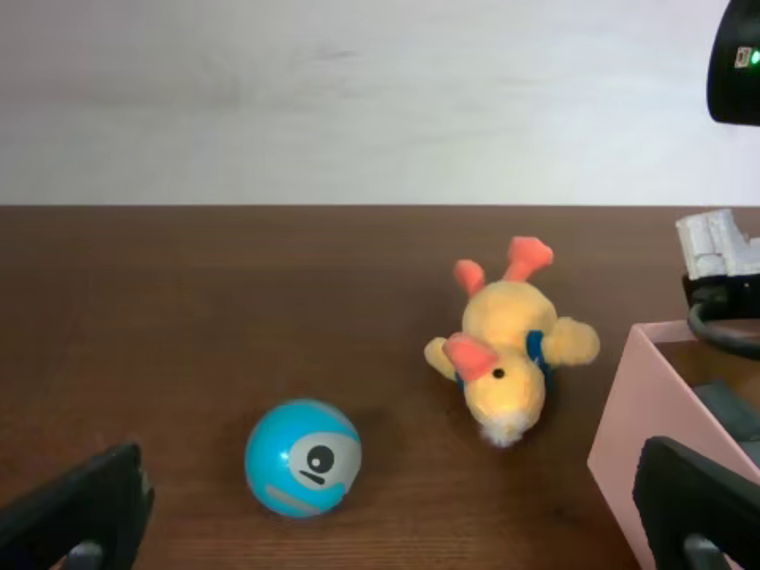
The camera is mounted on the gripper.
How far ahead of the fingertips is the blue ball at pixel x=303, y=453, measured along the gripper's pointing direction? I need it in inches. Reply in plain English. The along-axis distance from the fingertips to the blue ball at pixel x=303, y=453 works out to 4.3 in.
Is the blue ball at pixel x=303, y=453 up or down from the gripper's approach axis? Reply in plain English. In the end effector's frame, pointing straight at the blue ball at pixel x=303, y=453 requires the gripper to move down.
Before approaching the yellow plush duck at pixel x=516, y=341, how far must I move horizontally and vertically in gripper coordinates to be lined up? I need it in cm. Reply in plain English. The in-plane displacement from the gripper axis to the yellow plush duck at pixel x=516, y=341 amounts to 7.6 cm to the right and 10.3 cm down.
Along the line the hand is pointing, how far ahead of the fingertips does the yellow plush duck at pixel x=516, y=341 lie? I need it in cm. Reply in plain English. Along the gripper's pointing direction, the yellow plush duck at pixel x=516, y=341 lies ahead of the fingertips by 20.8 cm.
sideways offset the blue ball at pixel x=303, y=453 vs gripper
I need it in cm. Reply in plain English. Relative to the jaws, the side-to-side position of the blue ball at pixel x=303, y=453 is 4.4 cm to the left.
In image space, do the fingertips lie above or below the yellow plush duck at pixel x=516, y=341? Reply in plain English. In the picture, the fingertips are below the yellow plush duck at pixel x=516, y=341.
